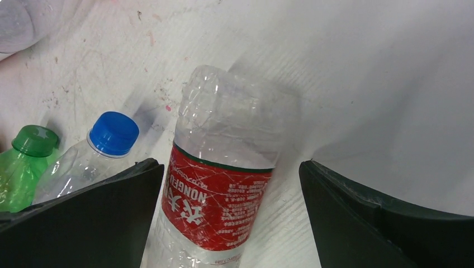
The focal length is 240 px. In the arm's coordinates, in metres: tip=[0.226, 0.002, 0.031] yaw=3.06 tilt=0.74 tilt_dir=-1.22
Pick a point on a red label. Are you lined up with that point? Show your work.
Red label: at (213, 194)
Spot straight below the gripper: (230, 163)
Offset right in the picture ≈ 0.003 m
Offset up in the picture ≈ -0.006 m
Picture right, in the arm's axes = (cos(yaw), sin(yaw)) = (cos(3.06), sin(3.06)) = (-0.997, 0.082)
Picture up, in the arm's axes = (-sin(yaw), cos(yaw)) = (-0.082, -0.997)
Move = offset right × picture right + offset up × picture up = 0.003 × (-0.997, 0.082) + (-0.006) × (-0.082, -0.997) = (-0.002, 0.006) m
New position = tip + move = (0.226, 0.002) + (-0.002, 0.006) = (0.224, 0.008) m
Distance to move = √((-0.002)² + 0.006²) = 0.006 m
Lined up (within 0.02 m)? 0.006 < 0.02, so yes
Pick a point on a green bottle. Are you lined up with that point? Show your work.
Green bottle: at (25, 160)
Spot straight below the gripper: (230, 163)
Offset right in the picture ≈ -0.213 m
Offset up in the picture ≈ -0.024 m
Picture right, in the arm's axes = (cos(yaw), sin(yaw)) = (cos(3.06), sin(3.06)) = (-0.997, 0.082)
Picture up, in the arm's axes = (-sin(yaw), cos(yaw)) = (-0.082, -0.997)
Move = offset right × picture right + offset up × picture up = -0.213 × (-0.997, 0.082) + (-0.024) × (-0.082, -0.997) = (0.214, 0.006) m
New position = tip + move = (0.226, 0.002) + (0.214, 0.006) = (0.440, 0.008) m
Distance to move = √(0.214² + 0.006²) = 0.214 m
Lined up (within 0.02 m)? 0.214 ≥ 0.02, so no
